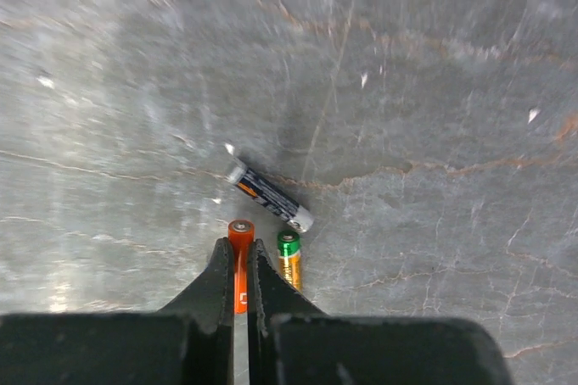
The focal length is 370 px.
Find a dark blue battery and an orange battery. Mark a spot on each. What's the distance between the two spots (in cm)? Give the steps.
Dark blue battery: at (269, 197), depth ≈ 14.9 cm
Orange battery: at (240, 246), depth ≈ 13.6 cm
Offset across the image ≈ 2.2 cm
Depth offset = 14.9 - 13.6 = 1.3 cm
Total distance = sqrt(offset across the image^2 + depth offset^2) = sqrt(2.2^2 + 1.3^2) = 2.6 cm
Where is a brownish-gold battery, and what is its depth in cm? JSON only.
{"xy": [290, 262], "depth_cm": 16.4}
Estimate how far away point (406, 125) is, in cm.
14.7
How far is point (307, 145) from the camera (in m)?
0.149
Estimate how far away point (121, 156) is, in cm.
14.8
